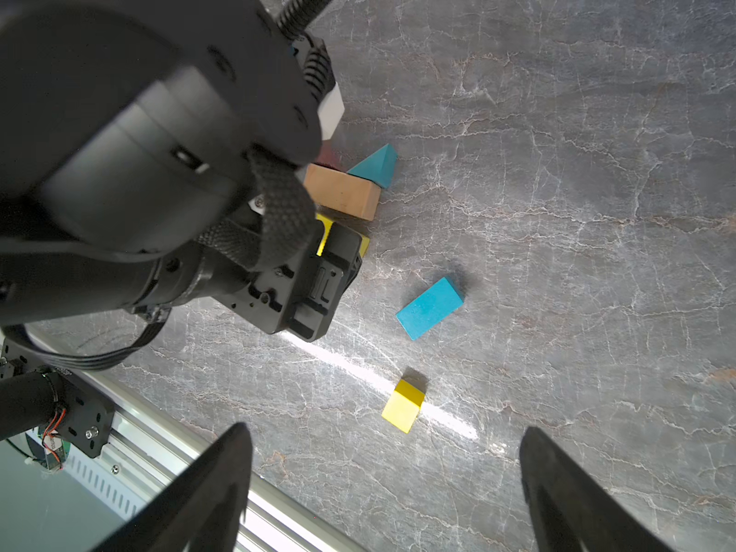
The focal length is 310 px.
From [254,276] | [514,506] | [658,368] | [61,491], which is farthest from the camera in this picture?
[61,491]

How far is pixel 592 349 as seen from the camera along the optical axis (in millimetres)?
231

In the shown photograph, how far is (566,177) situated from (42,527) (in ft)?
2.40

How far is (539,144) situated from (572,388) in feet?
0.59

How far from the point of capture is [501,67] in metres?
0.24

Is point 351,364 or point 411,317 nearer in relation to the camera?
point 411,317

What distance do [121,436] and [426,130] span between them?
0.48 m

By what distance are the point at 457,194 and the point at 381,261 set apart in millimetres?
84

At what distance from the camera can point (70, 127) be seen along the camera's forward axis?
63 mm

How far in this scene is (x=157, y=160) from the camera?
7.1 cm

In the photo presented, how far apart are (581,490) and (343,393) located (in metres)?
0.25

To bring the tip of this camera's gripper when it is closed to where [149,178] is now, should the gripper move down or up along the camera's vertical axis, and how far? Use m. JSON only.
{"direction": "up", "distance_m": 0.069}

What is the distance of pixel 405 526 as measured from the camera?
288mm

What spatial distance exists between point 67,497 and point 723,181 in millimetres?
747

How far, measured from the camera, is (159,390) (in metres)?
0.38

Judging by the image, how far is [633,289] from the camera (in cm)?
22.1

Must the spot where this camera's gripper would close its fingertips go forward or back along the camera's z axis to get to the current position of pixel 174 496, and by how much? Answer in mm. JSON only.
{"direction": "back", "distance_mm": 25}

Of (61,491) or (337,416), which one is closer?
(337,416)

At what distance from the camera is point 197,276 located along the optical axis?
149mm

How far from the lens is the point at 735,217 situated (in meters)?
0.20

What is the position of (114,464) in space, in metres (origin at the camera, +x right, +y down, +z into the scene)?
(-0.309, 0.214, 0.399)

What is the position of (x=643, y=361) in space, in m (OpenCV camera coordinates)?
(0.203, 0.059, 0.221)

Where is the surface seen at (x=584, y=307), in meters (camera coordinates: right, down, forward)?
(0.167, 0.023, 0.231)

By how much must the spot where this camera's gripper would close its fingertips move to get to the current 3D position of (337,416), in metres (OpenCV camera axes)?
(-0.033, 0.078, 0.208)

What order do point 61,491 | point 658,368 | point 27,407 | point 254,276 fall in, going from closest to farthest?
point 254,276 → point 658,368 → point 27,407 → point 61,491

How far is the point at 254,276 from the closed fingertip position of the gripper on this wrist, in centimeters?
12.1

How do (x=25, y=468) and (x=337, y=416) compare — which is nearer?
(x=337, y=416)
